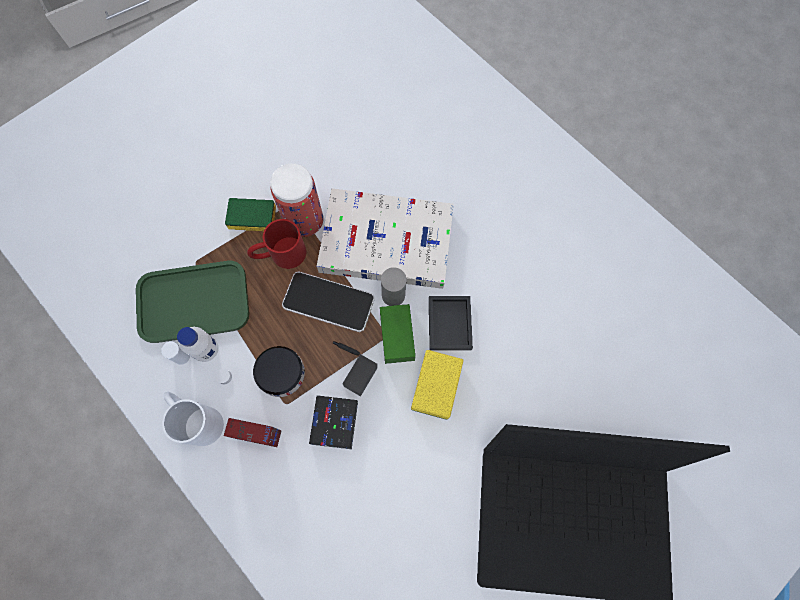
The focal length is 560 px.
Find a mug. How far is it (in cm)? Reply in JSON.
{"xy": [281, 240], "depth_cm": 105.9}
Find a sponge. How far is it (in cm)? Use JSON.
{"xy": [249, 214], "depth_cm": 105.2}
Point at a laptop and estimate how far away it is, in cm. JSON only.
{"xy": [579, 512], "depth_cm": 91.4}
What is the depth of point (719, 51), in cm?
218.1
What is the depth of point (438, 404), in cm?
93.9
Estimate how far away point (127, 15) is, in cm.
213.6
